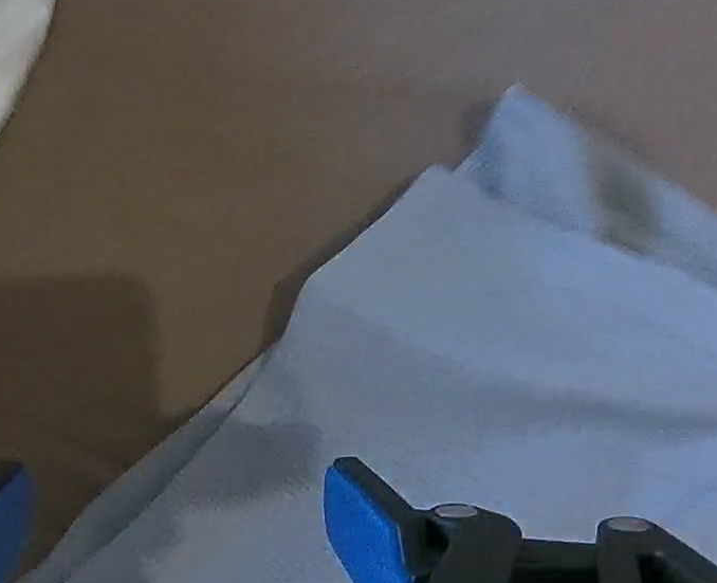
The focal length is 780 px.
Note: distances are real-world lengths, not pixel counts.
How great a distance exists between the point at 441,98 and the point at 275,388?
141 mm

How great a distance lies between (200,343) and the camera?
30.4 cm

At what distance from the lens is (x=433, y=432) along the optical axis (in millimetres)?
266

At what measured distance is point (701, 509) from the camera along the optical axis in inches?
9.18

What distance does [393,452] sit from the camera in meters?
0.27

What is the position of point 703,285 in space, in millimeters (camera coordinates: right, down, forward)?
(121, -2, 257)

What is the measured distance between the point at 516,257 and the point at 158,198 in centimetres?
15.6

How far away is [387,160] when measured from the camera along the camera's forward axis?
323 millimetres

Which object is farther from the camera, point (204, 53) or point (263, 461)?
point (204, 53)

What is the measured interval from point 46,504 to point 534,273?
20.3 cm

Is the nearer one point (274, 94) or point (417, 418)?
point (417, 418)

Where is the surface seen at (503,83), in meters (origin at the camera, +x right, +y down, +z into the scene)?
(0.064, -0.087, 0.329)

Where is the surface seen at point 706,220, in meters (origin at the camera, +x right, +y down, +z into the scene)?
(0.128, -0.024, 0.268)

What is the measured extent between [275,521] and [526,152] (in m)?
0.16

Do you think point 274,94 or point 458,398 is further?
point 274,94

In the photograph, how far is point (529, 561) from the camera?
92mm

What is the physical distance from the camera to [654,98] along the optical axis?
314 millimetres

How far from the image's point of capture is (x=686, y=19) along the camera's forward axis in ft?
1.07

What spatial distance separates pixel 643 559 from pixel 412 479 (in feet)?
0.57

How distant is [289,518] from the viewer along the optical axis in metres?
0.27

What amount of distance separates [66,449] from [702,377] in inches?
9.34
